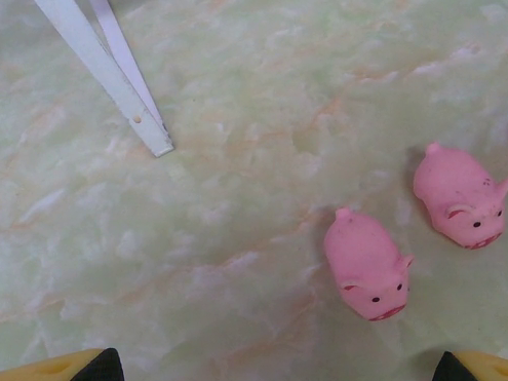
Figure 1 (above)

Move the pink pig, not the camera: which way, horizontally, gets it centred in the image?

Left

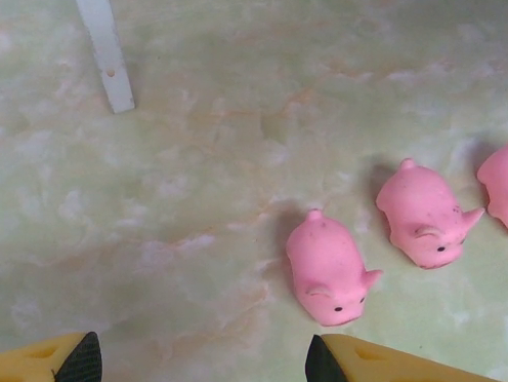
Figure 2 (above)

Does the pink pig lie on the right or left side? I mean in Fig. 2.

Right

